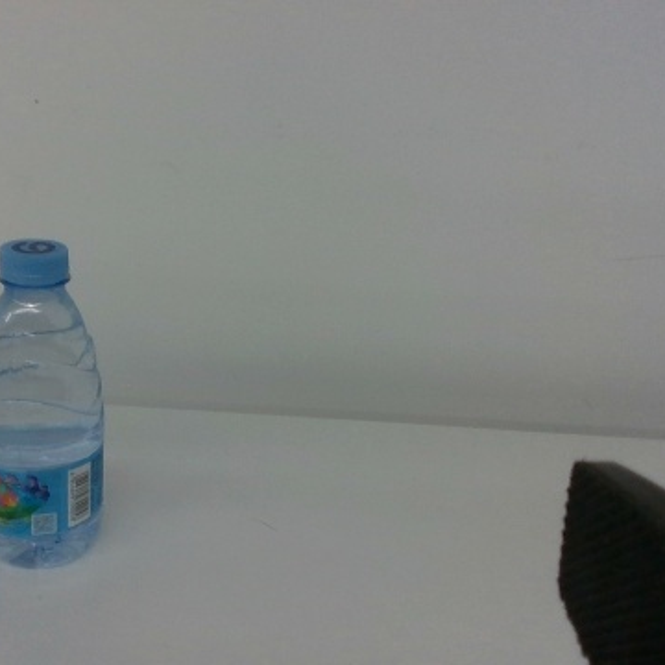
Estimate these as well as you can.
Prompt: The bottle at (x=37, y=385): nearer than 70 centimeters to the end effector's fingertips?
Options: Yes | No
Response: Yes

